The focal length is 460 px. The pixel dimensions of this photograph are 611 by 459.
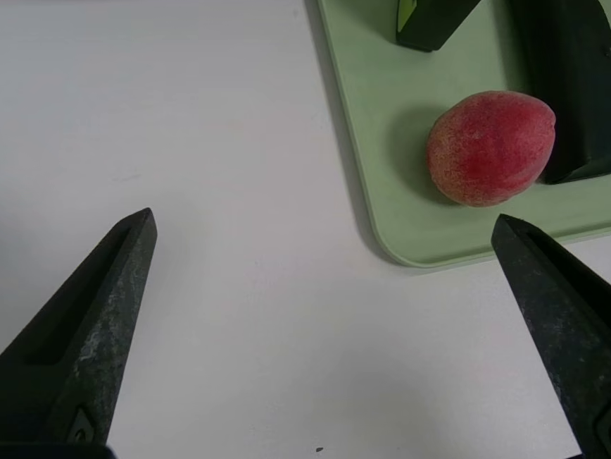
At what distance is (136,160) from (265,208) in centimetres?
8.8

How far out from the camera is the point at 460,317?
0.31 metres

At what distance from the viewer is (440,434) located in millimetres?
289

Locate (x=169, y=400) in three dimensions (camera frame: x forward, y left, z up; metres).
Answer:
(0.260, 0.080, -0.100)

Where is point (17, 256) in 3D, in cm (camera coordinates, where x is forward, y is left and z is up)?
(26.0, 17.1, -1.6)

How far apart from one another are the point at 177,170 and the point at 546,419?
29.5 cm

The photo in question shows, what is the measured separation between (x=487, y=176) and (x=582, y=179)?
12.8 cm

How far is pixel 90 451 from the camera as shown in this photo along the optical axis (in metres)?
0.06

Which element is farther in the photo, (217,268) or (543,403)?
(543,403)

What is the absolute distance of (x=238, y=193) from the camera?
296 millimetres

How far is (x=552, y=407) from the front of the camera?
0.31 metres

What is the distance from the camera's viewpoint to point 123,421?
252 mm

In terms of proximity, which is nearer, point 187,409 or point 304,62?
point 187,409

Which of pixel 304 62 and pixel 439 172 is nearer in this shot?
pixel 439 172

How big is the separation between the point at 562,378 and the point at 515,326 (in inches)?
9.73

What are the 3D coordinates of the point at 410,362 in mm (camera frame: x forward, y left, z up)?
(295, -68, -86)

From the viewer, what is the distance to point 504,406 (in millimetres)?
302

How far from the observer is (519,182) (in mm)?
275

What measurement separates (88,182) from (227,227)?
90mm

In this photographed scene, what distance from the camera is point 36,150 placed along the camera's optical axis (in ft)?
0.90

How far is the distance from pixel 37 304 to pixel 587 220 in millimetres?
380
